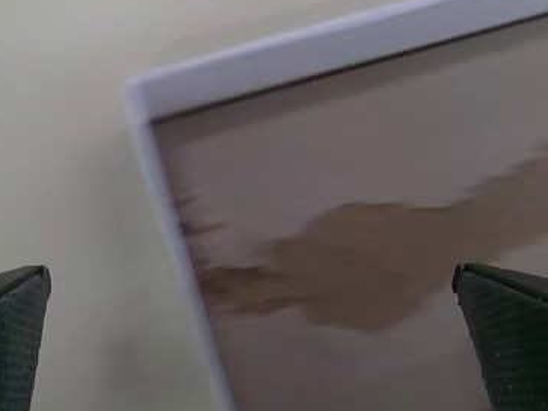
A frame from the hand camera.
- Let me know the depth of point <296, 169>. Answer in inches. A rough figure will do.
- Roughly 6 in
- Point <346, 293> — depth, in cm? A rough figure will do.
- Roughly 14 cm
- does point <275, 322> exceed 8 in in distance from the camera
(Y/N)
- N
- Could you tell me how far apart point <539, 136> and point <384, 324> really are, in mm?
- Roughly 65 mm
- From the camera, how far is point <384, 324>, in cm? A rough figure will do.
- Roughly 14 cm
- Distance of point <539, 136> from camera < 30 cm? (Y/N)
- Y
